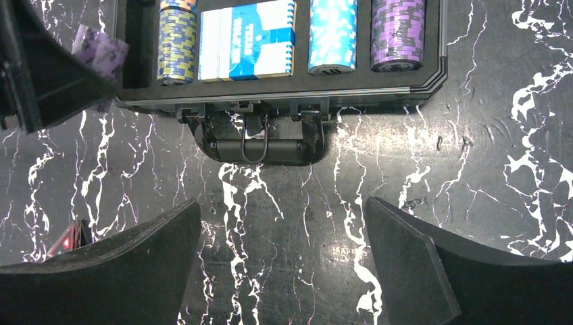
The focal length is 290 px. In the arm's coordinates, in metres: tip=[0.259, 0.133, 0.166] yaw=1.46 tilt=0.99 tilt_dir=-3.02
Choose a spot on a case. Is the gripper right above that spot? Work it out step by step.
Case: at (303, 95)
Spot straight below the gripper: (333, 195)
Gap right in the image ≈ -0.015 m
Gap up in the image ≈ 0.087 m
Image right, in the arm's axes = (cos(yaw), sin(yaw)) = (cos(1.46), sin(1.46)) = (0.111, 0.994)
Image up, in the arm's axes = (-sin(yaw), cos(yaw)) = (-0.994, 0.111)
Move = gap right × image right + gap up × image up = -0.015 × (0.111, 0.994) + 0.087 × (-0.994, 0.111) = (-0.088, -0.005) m
Goal = tip + move = (0.259, 0.133) + (-0.088, -0.005) = (0.171, 0.128) m
Distance to move = √((-0.088)² + (-0.005)²) = 0.088 m
Lined up (within 0.02 m)? 0.088 ≥ 0.02, so no
